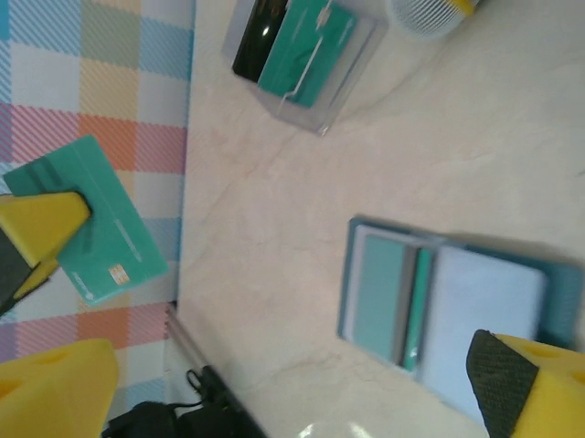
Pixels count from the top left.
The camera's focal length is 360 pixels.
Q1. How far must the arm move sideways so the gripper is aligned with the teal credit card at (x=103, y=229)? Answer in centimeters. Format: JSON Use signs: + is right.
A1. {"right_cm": -10.3}

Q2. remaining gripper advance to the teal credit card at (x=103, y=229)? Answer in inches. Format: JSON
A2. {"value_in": 4.2}

